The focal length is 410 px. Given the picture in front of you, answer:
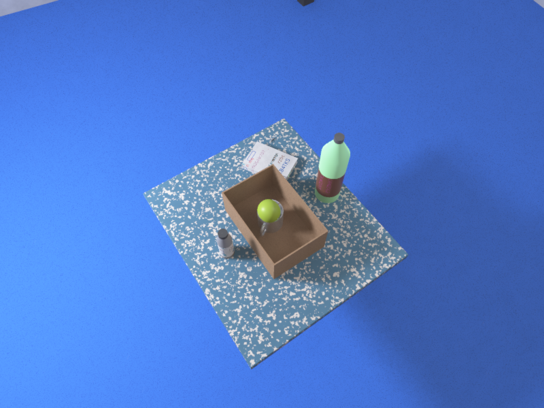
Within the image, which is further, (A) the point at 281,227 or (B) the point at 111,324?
(B) the point at 111,324

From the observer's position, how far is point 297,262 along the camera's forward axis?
1.310m

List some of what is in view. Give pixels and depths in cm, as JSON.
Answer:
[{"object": "bottle", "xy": [225, 244], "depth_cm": 123.7}, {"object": "book", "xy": [267, 158], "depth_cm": 149.7}]

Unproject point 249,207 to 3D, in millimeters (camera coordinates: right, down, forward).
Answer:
(-79, 11, 1421)

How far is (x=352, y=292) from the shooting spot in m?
1.275

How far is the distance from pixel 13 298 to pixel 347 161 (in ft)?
5.482

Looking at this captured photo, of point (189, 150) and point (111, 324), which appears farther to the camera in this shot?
point (189, 150)

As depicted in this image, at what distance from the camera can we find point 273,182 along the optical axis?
1.451 m

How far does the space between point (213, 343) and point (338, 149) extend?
1080mm

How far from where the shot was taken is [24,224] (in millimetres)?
2090

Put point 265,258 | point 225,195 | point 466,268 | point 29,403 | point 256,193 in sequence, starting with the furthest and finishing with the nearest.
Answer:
1. point 466,268
2. point 29,403
3. point 256,193
4. point 225,195
5. point 265,258

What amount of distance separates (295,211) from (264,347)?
0.459 metres

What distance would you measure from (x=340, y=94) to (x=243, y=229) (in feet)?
5.001

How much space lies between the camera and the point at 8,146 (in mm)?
2336

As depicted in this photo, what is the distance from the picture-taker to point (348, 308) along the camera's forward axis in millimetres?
1876

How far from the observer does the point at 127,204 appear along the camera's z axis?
2148mm

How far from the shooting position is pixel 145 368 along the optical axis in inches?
68.93

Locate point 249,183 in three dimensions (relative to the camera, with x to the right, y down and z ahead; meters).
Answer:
(-0.076, -0.067, 1.368)
